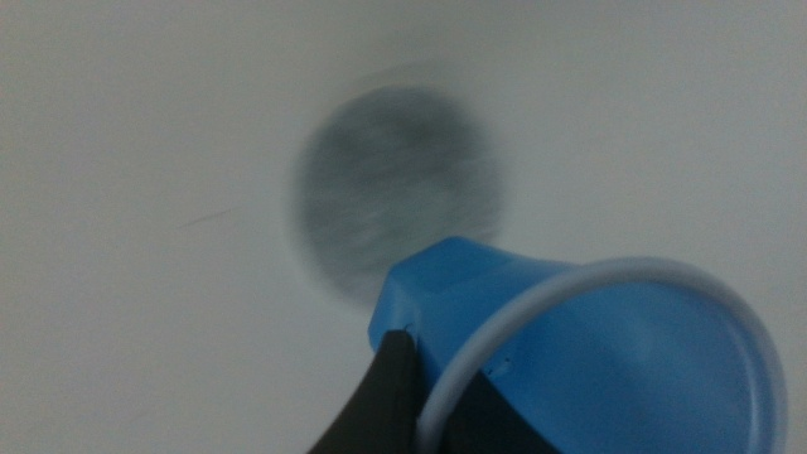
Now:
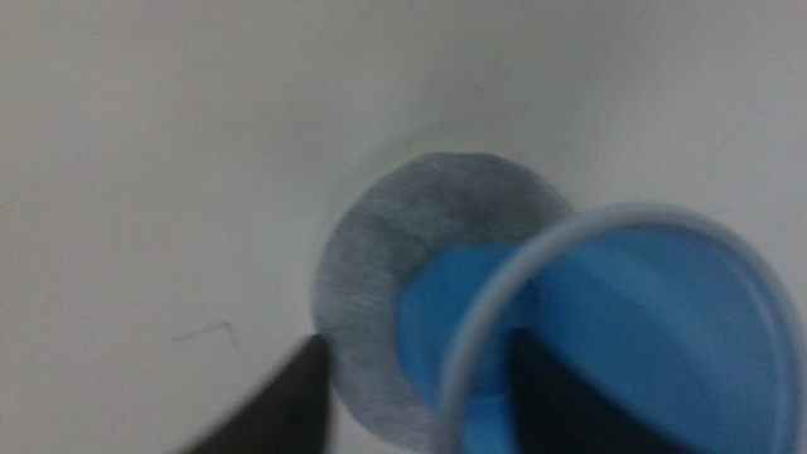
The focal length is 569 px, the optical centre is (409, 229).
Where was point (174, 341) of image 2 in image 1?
[188, 225]
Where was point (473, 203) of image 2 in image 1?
[409, 128]
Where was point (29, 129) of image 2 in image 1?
[82, 67]
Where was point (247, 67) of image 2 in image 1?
[239, 26]
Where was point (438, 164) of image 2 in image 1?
[381, 98]
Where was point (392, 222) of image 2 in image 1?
[348, 140]
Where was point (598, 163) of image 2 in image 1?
[504, 103]
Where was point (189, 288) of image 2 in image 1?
[198, 186]
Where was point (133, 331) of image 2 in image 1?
[157, 217]
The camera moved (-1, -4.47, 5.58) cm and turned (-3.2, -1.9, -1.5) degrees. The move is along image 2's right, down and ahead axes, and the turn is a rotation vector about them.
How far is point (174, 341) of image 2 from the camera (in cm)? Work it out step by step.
In image 1: (188, 225)
Lens distortion: small
Without the rotation = (188, 225) rotated by (3.2, 1.9, 1.5) degrees = (210, 188)
Parallax in y = 188 - 341 = -153 px
Pixels from centre = 188 - 229 = -41 px
Depth = (focal length * move down - pixels from centre * move ahead) / parallax = (569 * (-4.47) - (-41) * 5.58) / (-153) = (-2543.43 - (-228.78)) / (-153) = -2314.65 / (-153) = 15.1 cm
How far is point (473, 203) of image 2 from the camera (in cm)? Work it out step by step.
In image 1: (409, 128)
Lens distortion: small
Without the rotation = (409, 128) rotated by (3.2, 1.9, 1.5) degrees = (431, 95)
Parallax in y = 95 - 203 = -108 px
Pixels from centre = 95 - 229 = -134 px
Depth = (focal length * move down - pixels from centre * move ahead) / parallax = (569 * (-4.47) - (-134) * 5.58) / (-108) = (-2543.43 - (-747.72)) / (-108) = -1795.71 / (-108) = 16.6 cm
